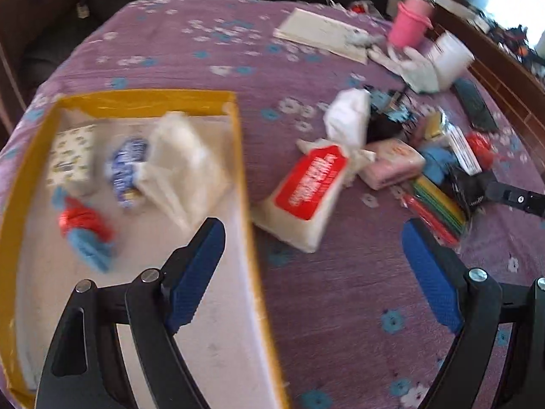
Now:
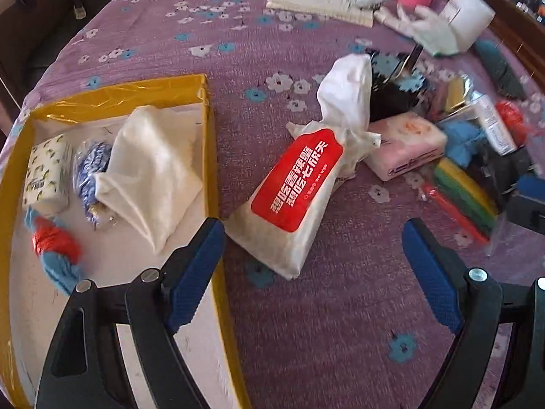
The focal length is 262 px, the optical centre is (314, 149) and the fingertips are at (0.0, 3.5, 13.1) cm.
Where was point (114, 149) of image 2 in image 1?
[152, 144]
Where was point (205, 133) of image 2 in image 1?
[238, 140]
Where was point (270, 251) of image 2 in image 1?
[290, 234]
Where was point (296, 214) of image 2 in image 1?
[311, 207]
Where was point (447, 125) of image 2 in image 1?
[425, 150]
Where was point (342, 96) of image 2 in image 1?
[346, 121]
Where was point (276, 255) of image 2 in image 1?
[295, 238]
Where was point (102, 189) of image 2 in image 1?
[142, 177]
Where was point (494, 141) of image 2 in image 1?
[464, 164]
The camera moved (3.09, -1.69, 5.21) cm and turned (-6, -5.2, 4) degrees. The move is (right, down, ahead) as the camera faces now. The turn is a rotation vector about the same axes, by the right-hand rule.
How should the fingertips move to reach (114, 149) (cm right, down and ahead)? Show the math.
Same point in image 1: (152, 144)
Lens distortion: too large to triangulate
Depth ~ 16.5 cm
Right of the camera ~ -16.1 cm
Down from the camera ~ 0.0 cm
From the fingertips = (right, down, depth) - fingertips = (-16.1, 0.0, 16.5) - (0.0, 3.5, 13.1) = (-16.1, -3.5, 3.4) cm
Between the fingers? no
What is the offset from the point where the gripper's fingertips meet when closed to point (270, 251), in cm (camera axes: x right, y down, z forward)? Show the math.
Same point in image 1: (290, 234)
Lens distortion: small
Without the rotation = (290, 234) rotated by (6, 5.2, -4) degrees = (319, 205)
Disparity in x = 319 - 270 = 49 px
Pixels from centre = 319 - 314 = 5 px
Depth = (focal length * move right - pixels from centre * move ahead) / disparity = (262 * 3.09 - 5 * 5.21) / 49 = (809.58 - 26.05) / 49 = 783.53 / 49 = 16.0 cm
Right of the camera ~ -2.8 cm
Down from the camera ~ 6.6 cm
From the fingertips = (right, down, depth) - fingertips = (-2.8, 6.6, 16.0) - (0.0, 3.5, 13.1) = (-2.8, 3.1, 2.9) cm
Between the fingers? no
